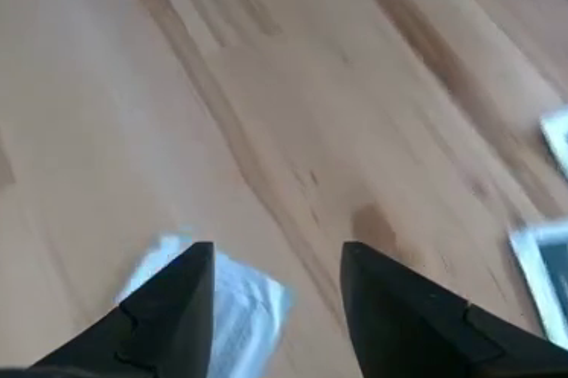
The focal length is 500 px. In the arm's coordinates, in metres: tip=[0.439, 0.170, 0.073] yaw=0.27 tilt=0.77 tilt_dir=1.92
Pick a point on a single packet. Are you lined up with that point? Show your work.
Single packet: at (230, 316)
Spot straight below the gripper: (281, 309)
Offset right in the image ≈ -0.019 m
Offset up in the image ≈ -0.003 m
Image right, in the arm's axes = (cos(yaw), sin(yaw)) = (cos(0.27), sin(0.27)) = (0.964, 0.267)
Image up, in the arm's axes = (-sin(yaw), cos(yaw)) = (-0.267, 0.964)
Move = offset right * image right + offset up * image up = -0.019 * (0.964, 0.267) + (-0.003) * (-0.267, 0.964) = (-0.018, -0.008) m
Goal = tip + move = (0.439, 0.170) + (-0.018, -0.008) = (0.421, 0.162) m
Distance to move = sqrt((-0.018)^2 + (-0.008)^2) = 0.01970 m
Lined up (within 0.02 m)? 0.01970 < 0.02, so yes
